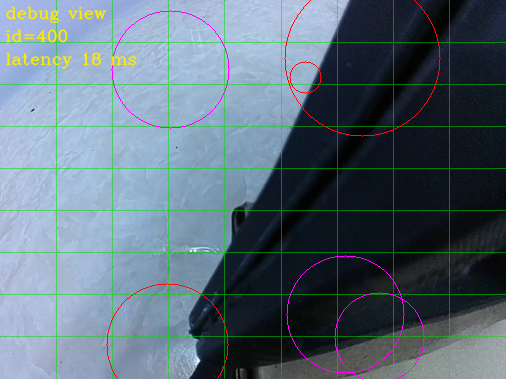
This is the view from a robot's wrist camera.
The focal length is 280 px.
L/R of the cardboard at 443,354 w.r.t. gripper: right
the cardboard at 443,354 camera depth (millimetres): 114
